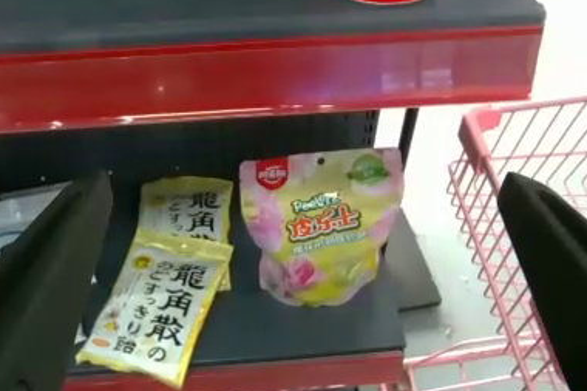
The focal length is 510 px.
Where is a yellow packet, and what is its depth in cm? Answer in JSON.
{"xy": [150, 319], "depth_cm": 59.5}
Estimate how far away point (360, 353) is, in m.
0.588
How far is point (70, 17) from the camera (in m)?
0.278
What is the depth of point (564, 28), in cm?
203.4
